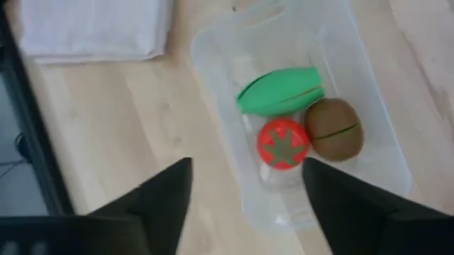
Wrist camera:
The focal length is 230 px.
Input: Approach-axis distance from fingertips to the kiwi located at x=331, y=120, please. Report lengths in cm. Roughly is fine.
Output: around 11 cm
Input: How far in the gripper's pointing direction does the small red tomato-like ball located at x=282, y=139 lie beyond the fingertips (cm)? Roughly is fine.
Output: around 11 cm
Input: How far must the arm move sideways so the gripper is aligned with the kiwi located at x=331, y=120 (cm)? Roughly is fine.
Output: 8 cm to the right
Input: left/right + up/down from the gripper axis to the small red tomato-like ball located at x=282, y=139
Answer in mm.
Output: 42 mm to the right, 31 mm down
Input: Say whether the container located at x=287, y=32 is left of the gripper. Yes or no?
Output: no
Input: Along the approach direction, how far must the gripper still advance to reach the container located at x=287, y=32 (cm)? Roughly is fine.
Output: around 19 cm
